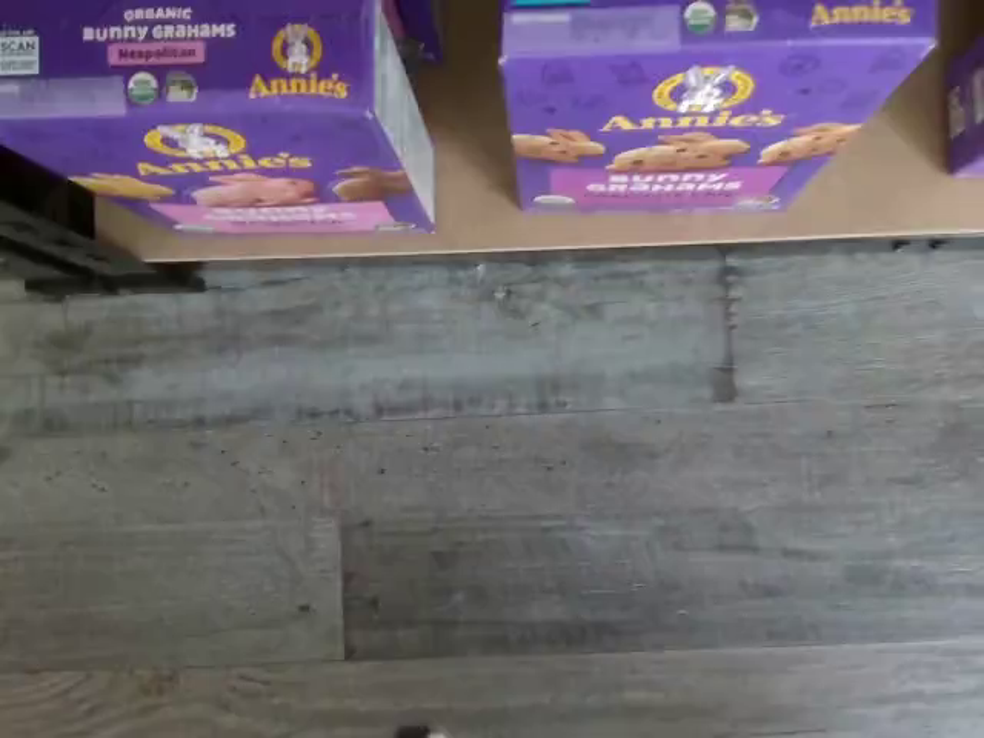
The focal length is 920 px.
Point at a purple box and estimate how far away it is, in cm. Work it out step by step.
Location: (651, 103)
Edge pixels: (508, 105), (881, 105)
Span in the image = 881 - 508 = 373 px
Actual span ≈ 13.7 cm
Depth = focal length × actual span / span in the image = 920 × 13.7 / 373 = 33.8 cm
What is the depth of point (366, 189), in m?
0.40
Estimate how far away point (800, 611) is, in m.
0.54
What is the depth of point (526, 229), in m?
0.50
